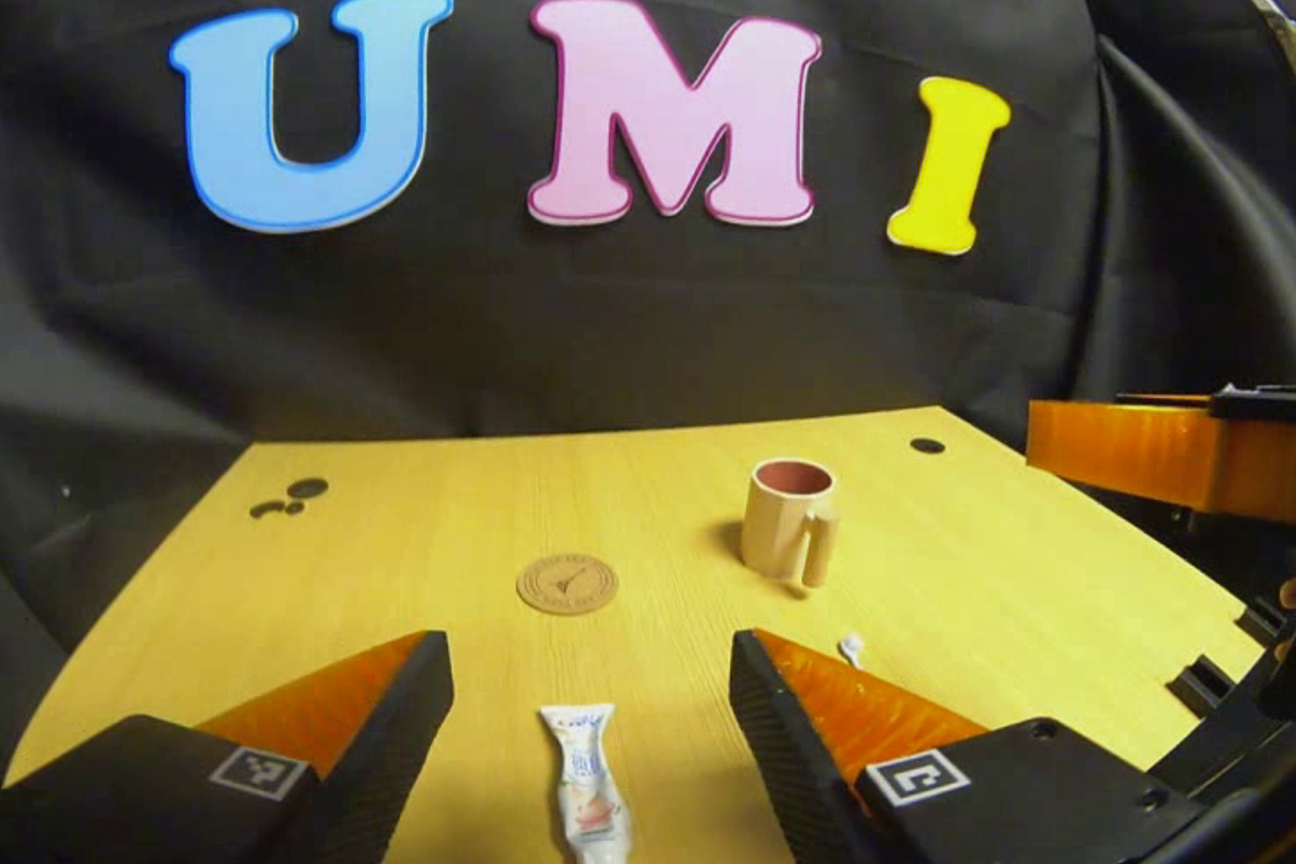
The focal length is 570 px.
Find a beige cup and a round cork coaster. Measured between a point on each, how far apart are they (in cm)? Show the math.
Beige cup: at (788, 522), depth ≈ 48.6 cm
Round cork coaster: at (566, 582), depth ≈ 49.9 cm
Offset across the image ≈ 21.2 cm
Depth offset = 49.9 - 48.6 = 1.3 cm
Distance = sqrt(offset across the image^2 + depth offset^2) = sqrt(21.2^2 + 1.3^2) = 21.2 cm
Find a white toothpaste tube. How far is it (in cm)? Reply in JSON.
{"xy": [586, 813], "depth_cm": 24.9}
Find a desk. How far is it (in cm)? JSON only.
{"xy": [386, 572], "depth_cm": 49.7}
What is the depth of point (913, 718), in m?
0.088
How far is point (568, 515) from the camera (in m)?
0.613
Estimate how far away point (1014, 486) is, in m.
0.633
